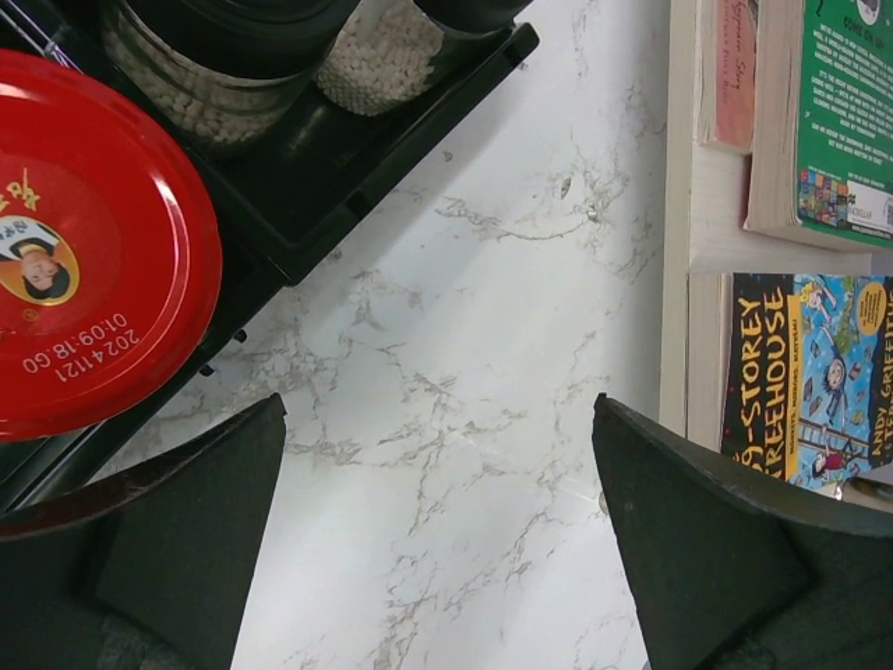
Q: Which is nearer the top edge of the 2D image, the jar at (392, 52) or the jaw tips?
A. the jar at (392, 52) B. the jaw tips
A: A. the jar at (392, 52)
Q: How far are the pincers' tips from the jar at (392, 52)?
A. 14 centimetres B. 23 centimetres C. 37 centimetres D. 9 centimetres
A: A. 14 centimetres
